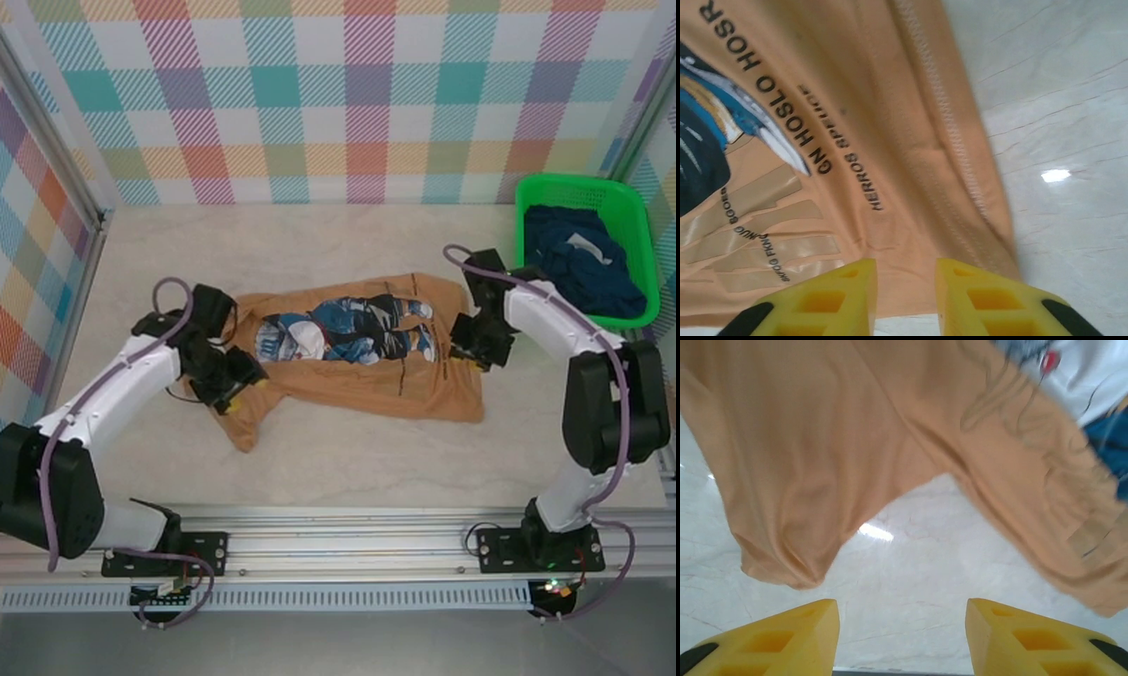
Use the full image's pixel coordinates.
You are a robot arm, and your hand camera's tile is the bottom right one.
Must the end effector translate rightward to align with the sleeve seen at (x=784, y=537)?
No.

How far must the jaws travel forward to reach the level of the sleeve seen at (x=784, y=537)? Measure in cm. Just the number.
6.7

